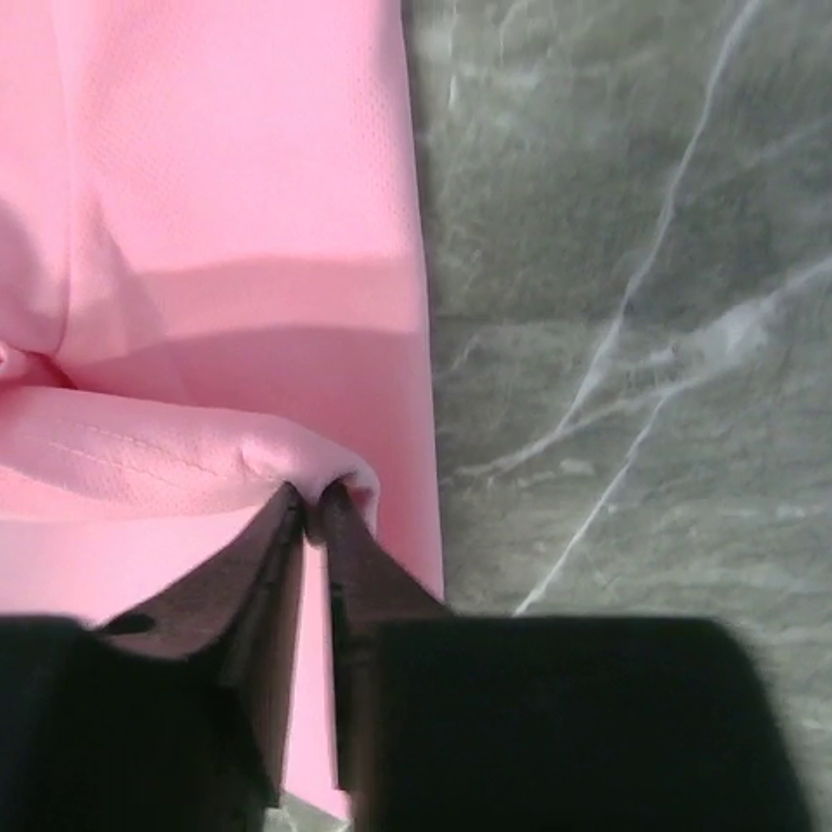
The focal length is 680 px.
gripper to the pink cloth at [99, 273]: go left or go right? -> left
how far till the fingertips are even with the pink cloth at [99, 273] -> 6.1cm ahead.
